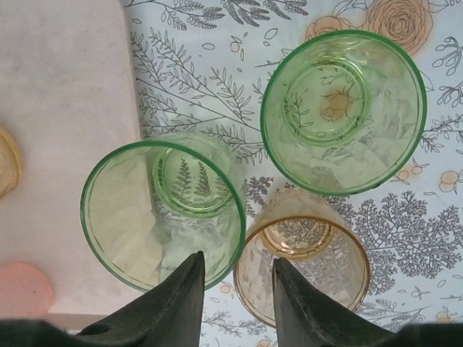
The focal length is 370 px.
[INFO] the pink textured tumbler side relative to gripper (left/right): left
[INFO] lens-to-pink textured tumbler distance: 271 mm
